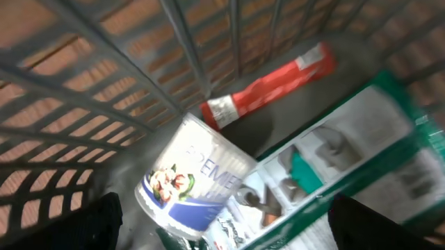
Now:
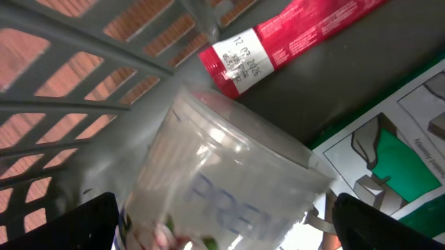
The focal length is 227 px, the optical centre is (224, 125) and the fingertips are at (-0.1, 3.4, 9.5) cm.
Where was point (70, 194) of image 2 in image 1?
[97, 187]
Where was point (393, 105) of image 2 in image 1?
[299, 140]
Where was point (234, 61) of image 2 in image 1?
[218, 111]
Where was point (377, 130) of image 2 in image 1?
[291, 152]
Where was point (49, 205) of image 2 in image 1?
[85, 191]
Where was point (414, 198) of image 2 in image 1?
[311, 192]
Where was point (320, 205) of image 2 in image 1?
[260, 194]
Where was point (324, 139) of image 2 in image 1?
[264, 157]
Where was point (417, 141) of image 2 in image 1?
[310, 160]
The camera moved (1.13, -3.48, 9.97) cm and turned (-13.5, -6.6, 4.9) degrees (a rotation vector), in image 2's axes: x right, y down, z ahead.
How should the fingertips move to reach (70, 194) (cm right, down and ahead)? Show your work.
Same point in image 1: (97, 187)
Lens distortion: small
Corrected for the turn = (97, 187) rotated by (13.5, 6.6, -4.9) degrees = (136, 139)
Disparity in x = 136 - 70 = 66 px
Pixels from centre = 136 - 224 = -88 px
Depth = (focal length × move right - pixels from centre × move ahead) / disparity = (227 × 1.13 - (-88) × 9.97) / 66 = (256.51 - (-877.36)) / 66 = 1133.87 / 66 = 17.2 cm
Right of the camera ≈ -11.9 cm
Down from the camera ≈ 5.2 cm
Offset = (right, down, depth) - fingertips = (-11.9, 5.2, 17.2) - (-0.1, 3.4, 9.5) = (-11.8, 1.8, 7.7) cm
Between the fingers? no
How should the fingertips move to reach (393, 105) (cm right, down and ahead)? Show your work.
Same point in image 1: (299, 140)
Lens distortion: small
Corrected for the turn = (299, 140) rotated by (13.5, 6.6, -4.9) degrees = (330, 77)
Disparity in x = 330 - 393 = -63 px
Pixels from centre = 330 - 224 = 106 px
Depth = (focal length × move right - pixels from centre × move ahead) / disparity = (227 × 1.13 - 106 × 9.97) / (-63) = (256.51 - 1056.82) / (-63) = -800.31 / (-63) = 12.7 cm
Right of the camera = (x - centre x) × depth / focal length = (393 - 224) × 12.7 / 227 = 9.5 cm
Down from the camera = (y - centre y) × depth / focal length = (105 - 125) × 12.7 / 227 = -1.1 cm
Offset = (right, down, depth) - fingertips = (9.5, -1.1, 12.7) - (-0.1, 3.4, 9.5) = (9.6, -4.5, 3.2) cm
Between the fingers? no
